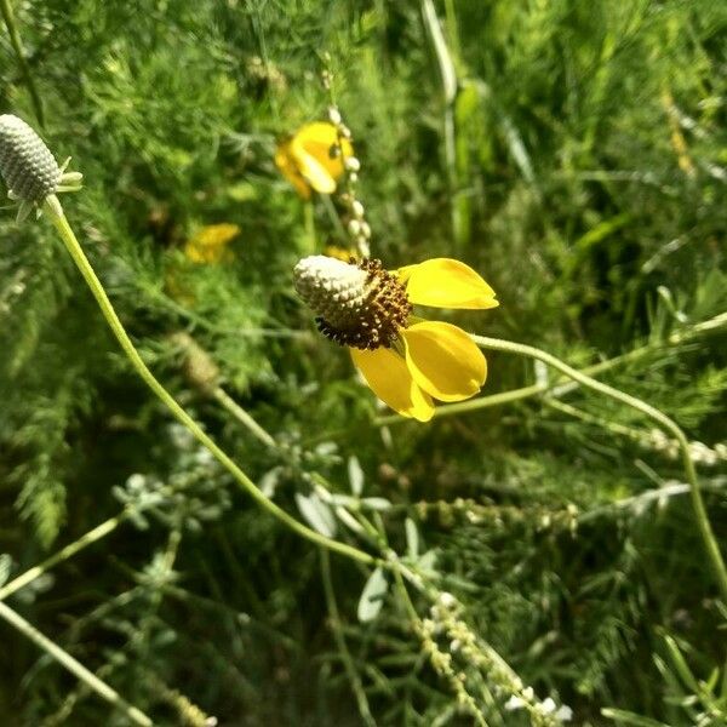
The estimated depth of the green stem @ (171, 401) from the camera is 221 millimetres.
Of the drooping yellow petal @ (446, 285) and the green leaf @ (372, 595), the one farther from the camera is the green leaf.
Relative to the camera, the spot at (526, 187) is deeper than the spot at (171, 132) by 55 millimetres.
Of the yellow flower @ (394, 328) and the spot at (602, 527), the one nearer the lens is the yellow flower @ (394, 328).
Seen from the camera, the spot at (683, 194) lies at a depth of 333 millimetres.
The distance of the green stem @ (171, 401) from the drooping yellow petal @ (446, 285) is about 48 millimetres.
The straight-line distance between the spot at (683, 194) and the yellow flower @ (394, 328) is 123 millimetres.
